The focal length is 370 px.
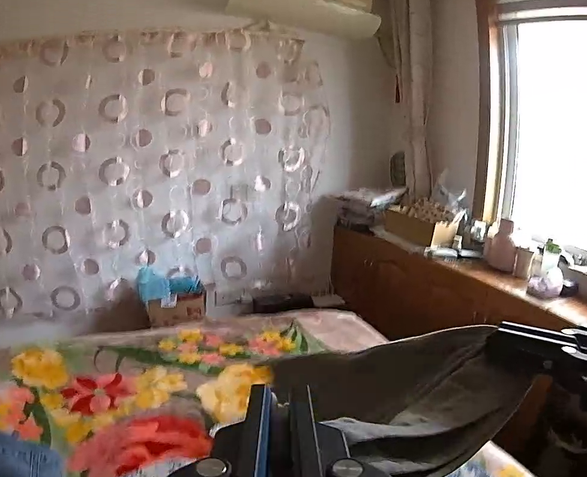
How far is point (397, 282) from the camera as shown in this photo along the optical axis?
182.9 cm

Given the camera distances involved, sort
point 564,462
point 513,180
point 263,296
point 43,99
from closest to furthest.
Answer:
point 564,462 < point 43,99 < point 513,180 < point 263,296

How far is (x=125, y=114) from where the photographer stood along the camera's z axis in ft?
5.44

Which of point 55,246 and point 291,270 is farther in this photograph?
point 291,270

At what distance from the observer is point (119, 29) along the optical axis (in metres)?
1.54

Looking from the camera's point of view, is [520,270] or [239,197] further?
[239,197]

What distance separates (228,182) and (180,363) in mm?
1144

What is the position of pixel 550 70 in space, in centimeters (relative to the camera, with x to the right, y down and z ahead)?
(130.4, -94.1, 143.4)

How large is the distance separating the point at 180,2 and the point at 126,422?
1967 millimetres

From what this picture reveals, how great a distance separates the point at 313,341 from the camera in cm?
128.8

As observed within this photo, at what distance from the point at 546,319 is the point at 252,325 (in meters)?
1.11

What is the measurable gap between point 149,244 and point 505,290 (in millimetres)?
1687

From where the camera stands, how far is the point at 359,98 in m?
2.21

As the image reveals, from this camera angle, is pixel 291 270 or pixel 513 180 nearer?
pixel 513 180

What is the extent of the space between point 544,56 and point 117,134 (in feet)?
7.25

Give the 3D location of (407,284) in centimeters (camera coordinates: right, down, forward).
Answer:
(56.2, 21.2, 176.7)

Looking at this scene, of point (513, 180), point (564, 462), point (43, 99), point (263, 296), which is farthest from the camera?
point (263, 296)

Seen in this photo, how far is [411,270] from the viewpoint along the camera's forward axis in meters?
1.73

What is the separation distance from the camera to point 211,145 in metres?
1.89

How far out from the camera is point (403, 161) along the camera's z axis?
2218mm

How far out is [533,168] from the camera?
1.59 m

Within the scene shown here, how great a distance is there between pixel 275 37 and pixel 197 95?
1.860 feet

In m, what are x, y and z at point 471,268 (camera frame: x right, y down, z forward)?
(0.798, 0.107, 1.531)
